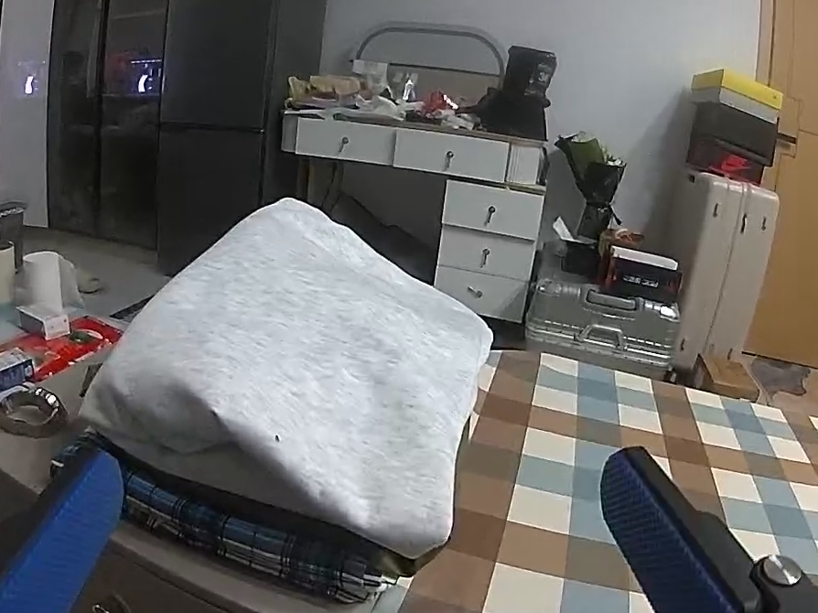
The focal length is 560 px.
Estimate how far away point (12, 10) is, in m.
2.006
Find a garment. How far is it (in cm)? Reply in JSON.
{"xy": [301, 377], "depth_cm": 29.7}
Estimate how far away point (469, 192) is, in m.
1.630
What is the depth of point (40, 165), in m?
2.154
